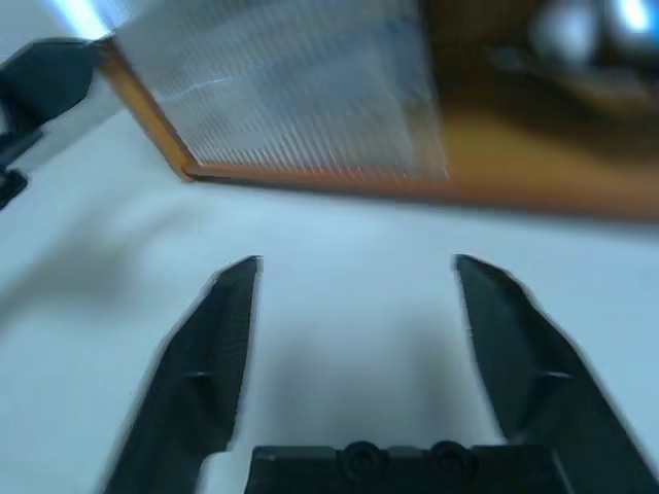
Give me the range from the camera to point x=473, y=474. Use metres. 0.062 metres.
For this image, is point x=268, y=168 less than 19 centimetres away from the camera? Nope.
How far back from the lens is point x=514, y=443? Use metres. 0.078 metres.
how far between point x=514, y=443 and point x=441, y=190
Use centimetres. 15.8 centimetres.
